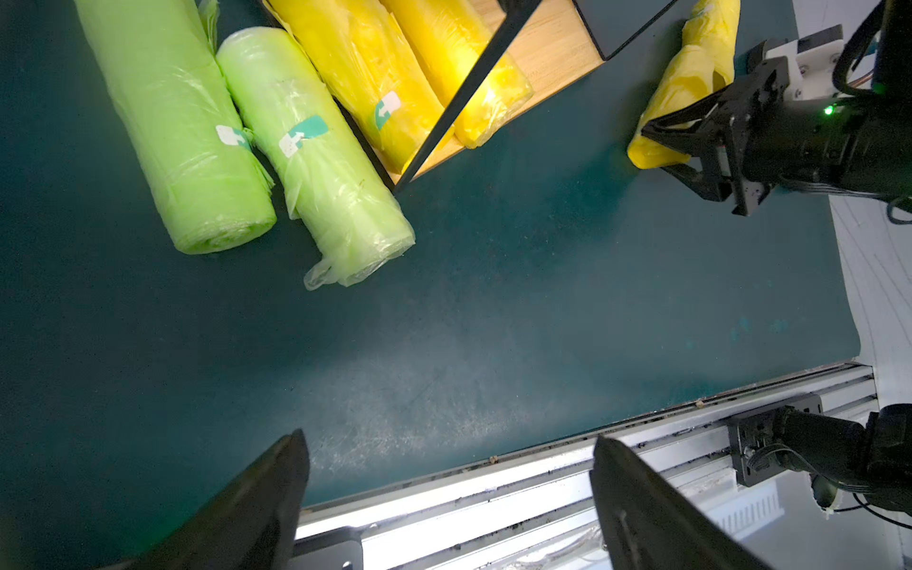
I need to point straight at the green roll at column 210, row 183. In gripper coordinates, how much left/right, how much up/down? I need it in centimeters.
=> left: 11.8 and up: 5.5
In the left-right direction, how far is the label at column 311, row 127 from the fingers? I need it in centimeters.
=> left: 7.7
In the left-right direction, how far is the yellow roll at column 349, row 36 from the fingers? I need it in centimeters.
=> left: 5.7
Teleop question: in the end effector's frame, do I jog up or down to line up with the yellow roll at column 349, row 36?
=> up
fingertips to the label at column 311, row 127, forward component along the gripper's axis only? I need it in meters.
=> 0.130
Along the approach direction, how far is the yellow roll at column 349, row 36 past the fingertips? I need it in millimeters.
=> 154
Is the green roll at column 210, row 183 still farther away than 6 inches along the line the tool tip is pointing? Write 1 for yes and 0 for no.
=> 0
